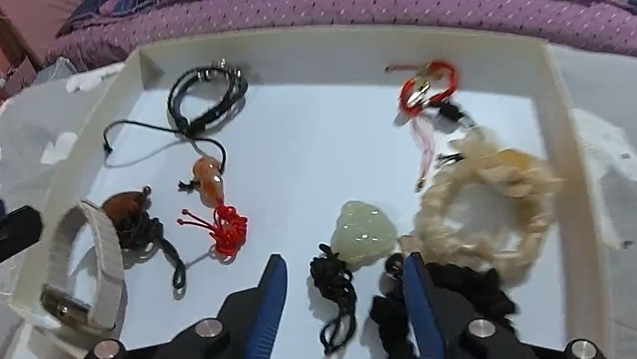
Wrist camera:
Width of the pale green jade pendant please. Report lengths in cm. 3
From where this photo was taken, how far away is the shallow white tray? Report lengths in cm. 18
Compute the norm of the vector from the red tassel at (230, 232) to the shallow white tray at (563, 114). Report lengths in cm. 20
